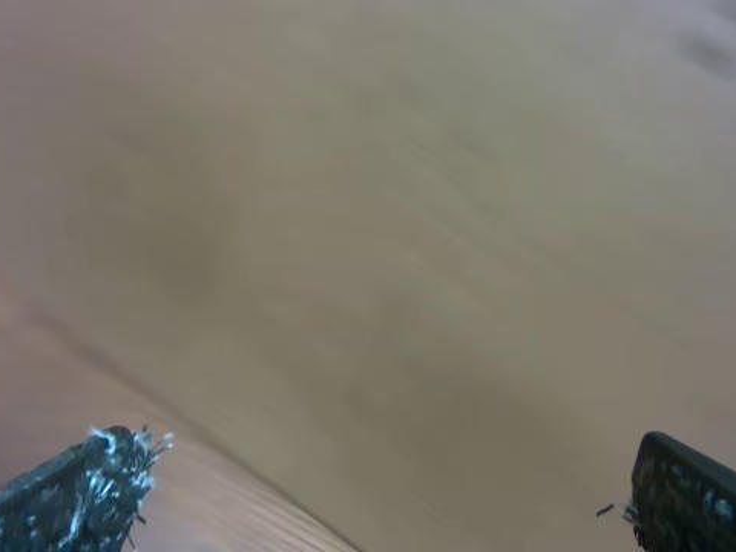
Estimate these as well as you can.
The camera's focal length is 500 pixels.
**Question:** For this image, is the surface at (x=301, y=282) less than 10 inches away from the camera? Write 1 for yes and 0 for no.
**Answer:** 0

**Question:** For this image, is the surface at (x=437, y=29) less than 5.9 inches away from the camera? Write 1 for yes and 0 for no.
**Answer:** 0

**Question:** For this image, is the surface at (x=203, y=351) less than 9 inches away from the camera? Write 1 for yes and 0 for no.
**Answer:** 0

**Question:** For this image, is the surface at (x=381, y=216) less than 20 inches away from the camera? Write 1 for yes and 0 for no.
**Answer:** 1

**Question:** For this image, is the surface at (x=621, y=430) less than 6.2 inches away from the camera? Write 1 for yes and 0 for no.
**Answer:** 0

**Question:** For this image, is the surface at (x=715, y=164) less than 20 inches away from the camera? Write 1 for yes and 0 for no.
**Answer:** 1

